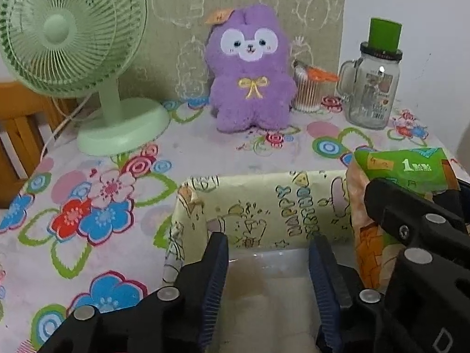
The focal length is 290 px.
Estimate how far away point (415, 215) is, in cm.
9.0
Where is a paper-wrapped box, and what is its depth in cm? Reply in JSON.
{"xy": [263, 189], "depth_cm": 20.9}
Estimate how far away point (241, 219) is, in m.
0.223
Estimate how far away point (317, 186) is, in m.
0.215
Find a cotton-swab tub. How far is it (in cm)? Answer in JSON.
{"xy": [309, 91], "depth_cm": 48.2}
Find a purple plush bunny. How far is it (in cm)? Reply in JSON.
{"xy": [249, 71], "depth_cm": 41.1}
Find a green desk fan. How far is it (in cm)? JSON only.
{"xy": [74, 28], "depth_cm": 23.8}
